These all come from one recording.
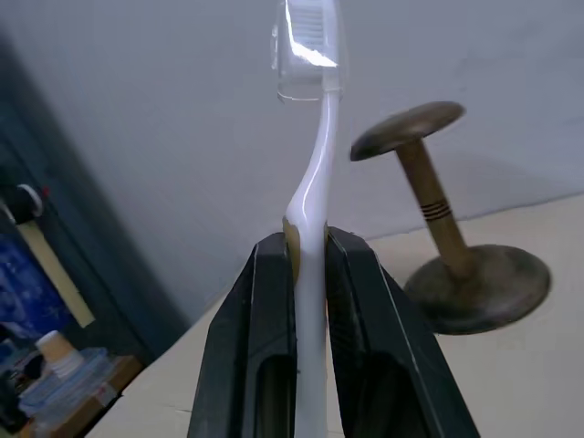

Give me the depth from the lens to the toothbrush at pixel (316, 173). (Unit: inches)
3.9
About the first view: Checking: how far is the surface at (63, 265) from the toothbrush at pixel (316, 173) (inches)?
38.8
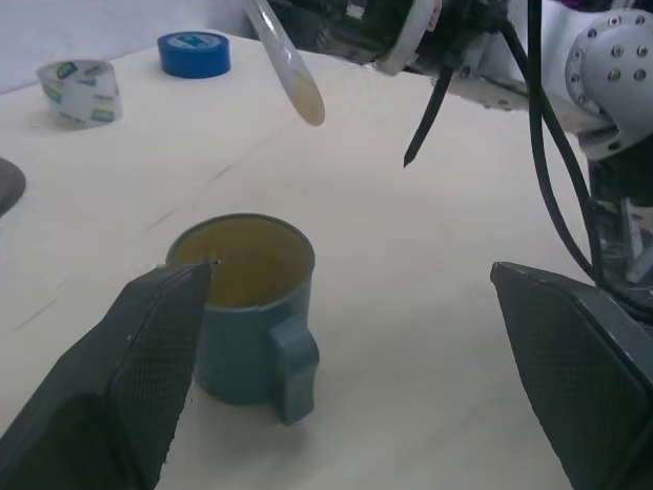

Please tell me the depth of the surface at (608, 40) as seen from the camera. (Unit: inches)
8.4
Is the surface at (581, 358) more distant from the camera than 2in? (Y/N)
Y.
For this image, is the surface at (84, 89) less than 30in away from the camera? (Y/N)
Y.
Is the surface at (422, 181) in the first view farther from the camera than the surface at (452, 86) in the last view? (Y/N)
Y.
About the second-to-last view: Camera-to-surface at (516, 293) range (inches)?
12.0
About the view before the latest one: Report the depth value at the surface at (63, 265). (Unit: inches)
35.2
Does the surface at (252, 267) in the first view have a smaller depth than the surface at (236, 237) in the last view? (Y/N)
Y.
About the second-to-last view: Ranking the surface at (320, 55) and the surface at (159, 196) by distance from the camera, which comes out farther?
surface at (159, 196)
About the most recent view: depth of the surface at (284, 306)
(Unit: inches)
8.4
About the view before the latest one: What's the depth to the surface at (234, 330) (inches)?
2.5
